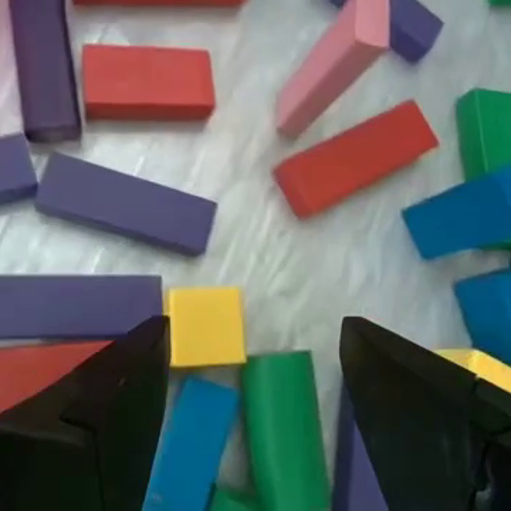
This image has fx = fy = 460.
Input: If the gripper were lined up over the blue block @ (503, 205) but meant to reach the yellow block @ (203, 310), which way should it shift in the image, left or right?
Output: Left
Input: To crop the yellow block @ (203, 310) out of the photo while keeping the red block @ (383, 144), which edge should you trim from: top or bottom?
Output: Bottom
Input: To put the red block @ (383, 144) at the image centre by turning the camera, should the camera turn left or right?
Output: Right
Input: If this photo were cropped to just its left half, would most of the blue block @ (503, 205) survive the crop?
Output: No
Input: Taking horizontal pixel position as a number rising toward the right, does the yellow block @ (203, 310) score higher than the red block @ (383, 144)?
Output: No
